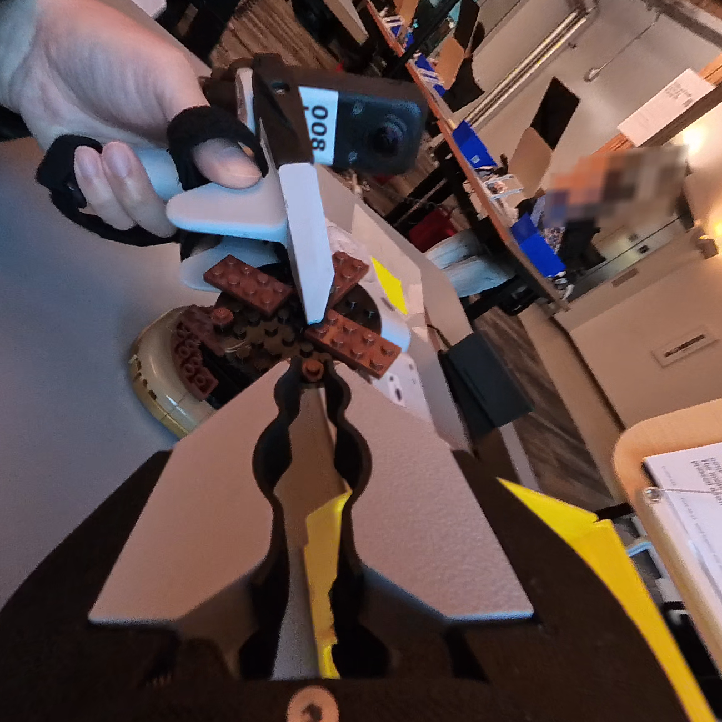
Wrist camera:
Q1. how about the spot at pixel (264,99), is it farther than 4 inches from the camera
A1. yes

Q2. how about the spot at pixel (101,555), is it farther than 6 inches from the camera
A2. no

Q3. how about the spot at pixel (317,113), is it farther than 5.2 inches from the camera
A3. yes

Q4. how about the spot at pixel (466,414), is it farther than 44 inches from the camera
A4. no

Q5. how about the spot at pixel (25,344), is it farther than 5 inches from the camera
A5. yes

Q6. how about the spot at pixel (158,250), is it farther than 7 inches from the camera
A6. yes

